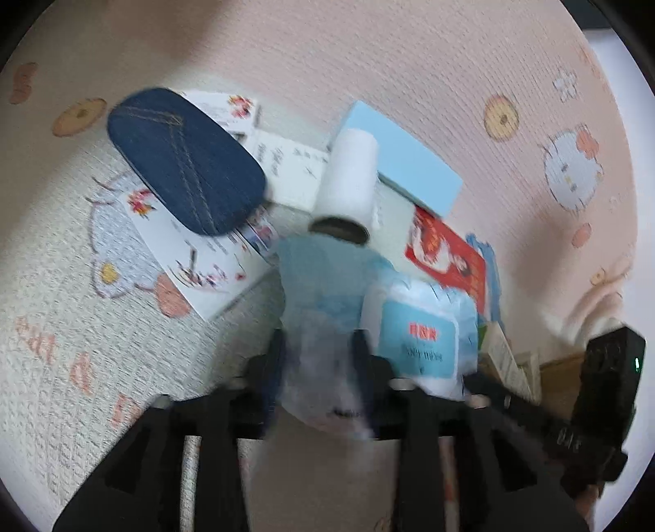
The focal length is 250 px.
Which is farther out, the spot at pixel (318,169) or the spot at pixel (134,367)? The spot at pixel (318,169)
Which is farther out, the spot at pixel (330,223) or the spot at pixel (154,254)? The spot at pixel (330,223)
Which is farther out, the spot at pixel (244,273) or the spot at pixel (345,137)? The spot at pixel (345,137)
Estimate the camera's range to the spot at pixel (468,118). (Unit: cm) 23.3 centimetres
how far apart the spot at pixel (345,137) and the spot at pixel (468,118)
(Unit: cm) 17.9 centimetres
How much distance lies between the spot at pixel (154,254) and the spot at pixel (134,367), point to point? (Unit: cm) 7.2 centimetres
